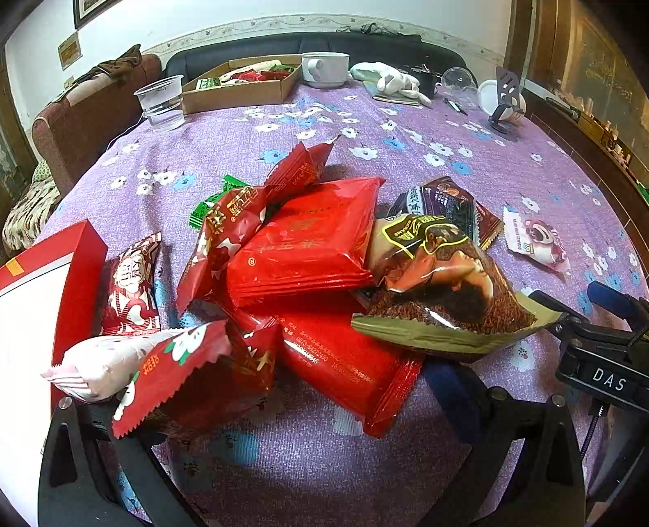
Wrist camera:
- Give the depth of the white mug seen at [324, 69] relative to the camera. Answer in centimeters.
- 33.0 centimeters
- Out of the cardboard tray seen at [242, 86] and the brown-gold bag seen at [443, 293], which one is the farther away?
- The cardboard tray
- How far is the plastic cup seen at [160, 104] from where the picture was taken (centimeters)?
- 23.9 centimeters
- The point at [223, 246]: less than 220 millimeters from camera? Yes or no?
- Yes
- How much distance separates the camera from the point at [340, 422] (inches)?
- 3.6 inches
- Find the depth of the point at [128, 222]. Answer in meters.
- 0.153 meters
